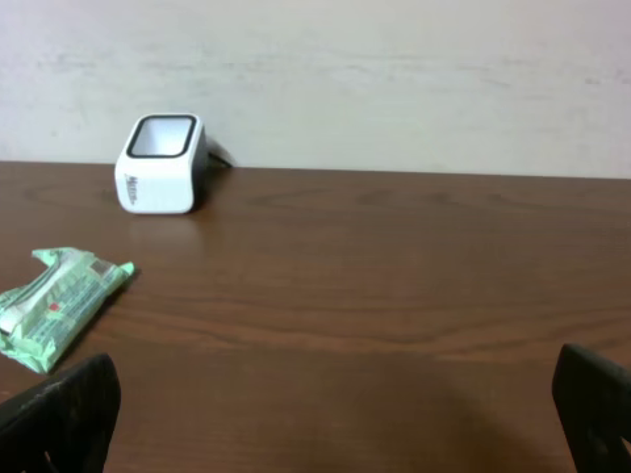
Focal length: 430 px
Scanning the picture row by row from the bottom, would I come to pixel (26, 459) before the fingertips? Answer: yes
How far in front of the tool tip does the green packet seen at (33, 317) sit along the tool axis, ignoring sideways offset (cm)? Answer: approximately 17.2 cm
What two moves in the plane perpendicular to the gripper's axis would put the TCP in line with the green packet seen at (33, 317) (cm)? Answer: left by 20.8 cm; down by 10.5 cm
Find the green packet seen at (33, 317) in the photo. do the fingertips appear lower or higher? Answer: lower
